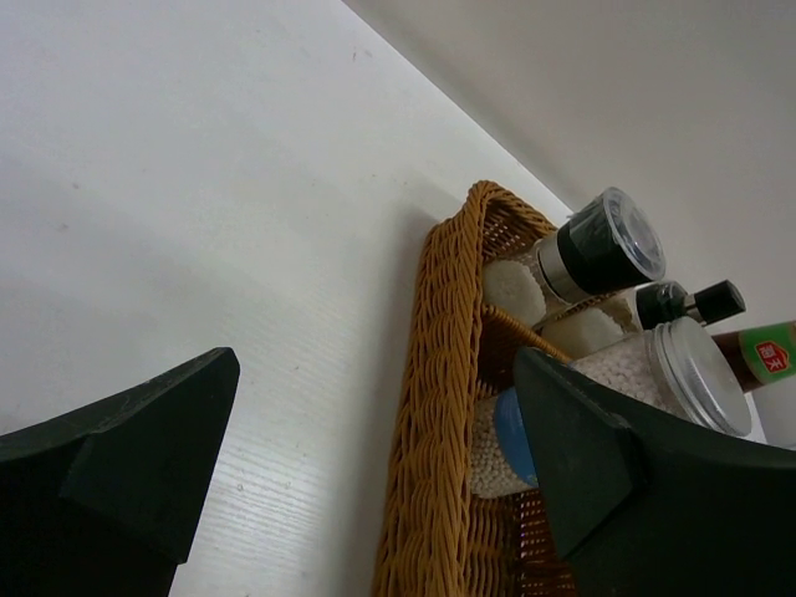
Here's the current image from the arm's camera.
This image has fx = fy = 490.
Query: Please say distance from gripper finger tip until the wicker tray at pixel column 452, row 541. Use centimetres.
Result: about 11.2 cm
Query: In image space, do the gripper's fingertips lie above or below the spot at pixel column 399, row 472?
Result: above
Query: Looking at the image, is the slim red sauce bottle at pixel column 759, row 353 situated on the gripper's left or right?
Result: right
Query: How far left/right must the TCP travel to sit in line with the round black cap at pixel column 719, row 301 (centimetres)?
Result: 23.1 cm right
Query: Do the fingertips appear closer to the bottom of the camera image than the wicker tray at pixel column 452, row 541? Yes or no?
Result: no
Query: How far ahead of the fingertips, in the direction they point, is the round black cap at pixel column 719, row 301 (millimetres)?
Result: about 129 mm
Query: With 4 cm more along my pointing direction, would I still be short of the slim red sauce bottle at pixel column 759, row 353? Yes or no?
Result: yes
